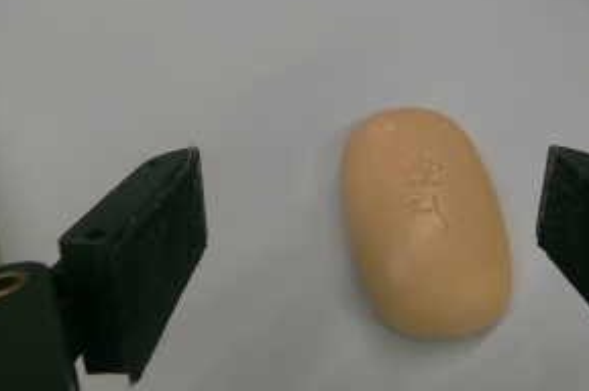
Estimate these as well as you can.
| the peach-coloured oval soap bar breadth | 0.055 metres. |
| object length the peach-coloured oval soap bar | 0.084 metres. |
| the peach-coloured oval soap bar camera depth | 0.147 metres. |
